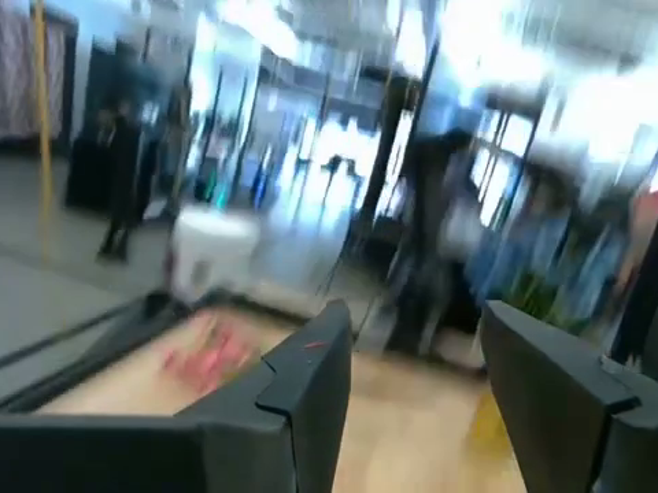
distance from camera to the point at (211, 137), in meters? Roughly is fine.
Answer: Maybe 4.41 meters.
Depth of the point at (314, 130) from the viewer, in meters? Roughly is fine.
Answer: The depth is 4.26 meters.
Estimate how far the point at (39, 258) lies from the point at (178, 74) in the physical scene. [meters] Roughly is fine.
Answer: Somewhere around 2.20 meters.
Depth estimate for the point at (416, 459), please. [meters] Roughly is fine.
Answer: It's 0.52 meters away.
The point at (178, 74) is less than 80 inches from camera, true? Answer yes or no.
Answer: No
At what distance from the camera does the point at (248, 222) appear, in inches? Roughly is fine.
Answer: Its depth is about 104 inches.
